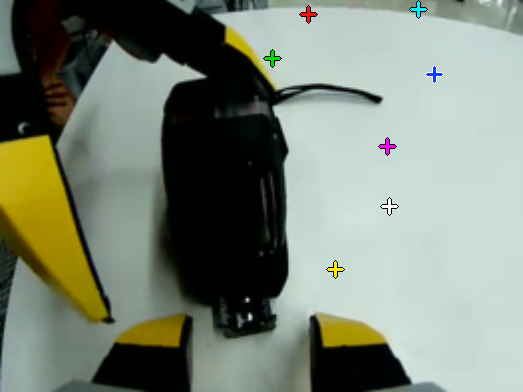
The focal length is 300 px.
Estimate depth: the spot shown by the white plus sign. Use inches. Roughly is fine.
7 inches
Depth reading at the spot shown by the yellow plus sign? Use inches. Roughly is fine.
6 inches
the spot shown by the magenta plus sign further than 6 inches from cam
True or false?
True
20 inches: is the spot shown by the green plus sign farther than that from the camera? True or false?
False
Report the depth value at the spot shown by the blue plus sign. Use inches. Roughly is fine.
11 inches
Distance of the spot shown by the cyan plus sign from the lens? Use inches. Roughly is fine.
104 inches
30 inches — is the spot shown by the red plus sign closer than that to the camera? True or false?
True
